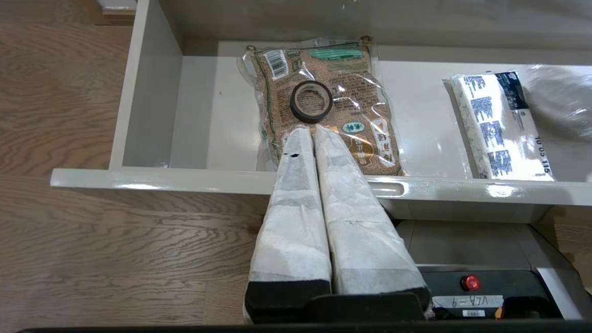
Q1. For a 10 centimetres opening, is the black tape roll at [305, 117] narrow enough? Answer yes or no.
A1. yes

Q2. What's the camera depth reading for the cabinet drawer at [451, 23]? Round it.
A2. 52 centimetres

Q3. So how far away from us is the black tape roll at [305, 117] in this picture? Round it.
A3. 49 centimetres

